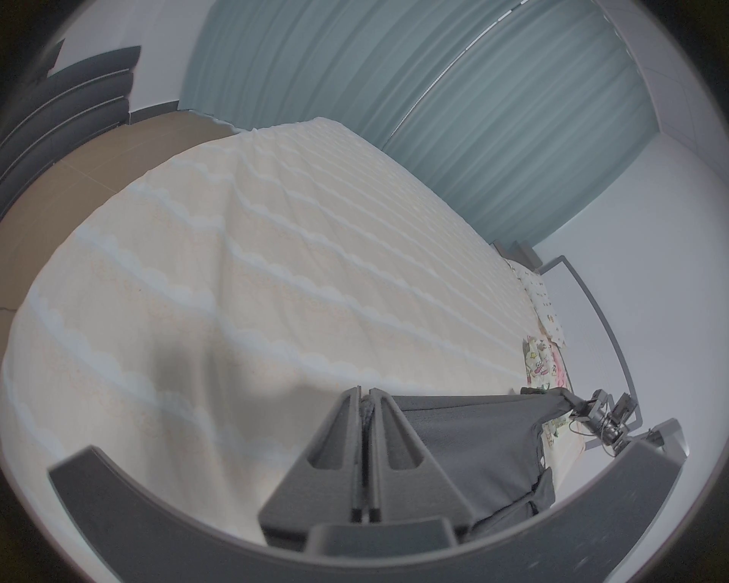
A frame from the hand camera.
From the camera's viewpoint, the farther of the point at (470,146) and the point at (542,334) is the point at (470,146).
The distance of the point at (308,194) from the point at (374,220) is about 13.7cm.
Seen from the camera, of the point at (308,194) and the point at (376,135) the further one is the point at (376,135).
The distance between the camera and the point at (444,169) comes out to 120.5cm.
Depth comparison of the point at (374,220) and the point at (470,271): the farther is the point at (470,271).
